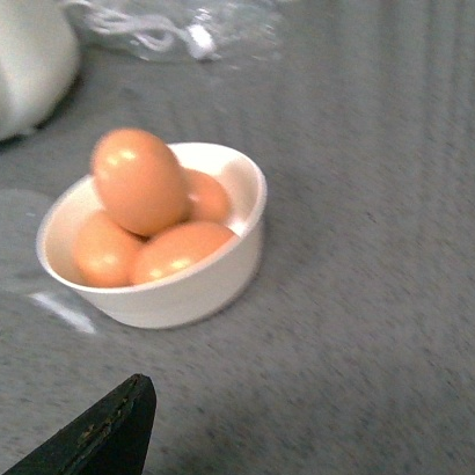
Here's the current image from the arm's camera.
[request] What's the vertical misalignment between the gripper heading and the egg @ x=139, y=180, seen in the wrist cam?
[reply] 0.5 cm up
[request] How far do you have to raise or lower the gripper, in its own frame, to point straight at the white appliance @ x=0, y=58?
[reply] 4.3 cm up
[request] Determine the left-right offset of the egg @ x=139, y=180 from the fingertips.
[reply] 7.9 cm left
